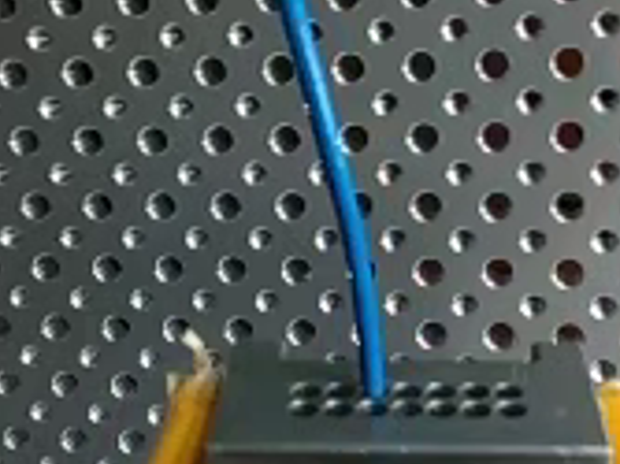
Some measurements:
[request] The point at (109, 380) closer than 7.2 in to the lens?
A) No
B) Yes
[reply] A
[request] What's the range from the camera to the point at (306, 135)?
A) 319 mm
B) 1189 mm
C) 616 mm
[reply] A
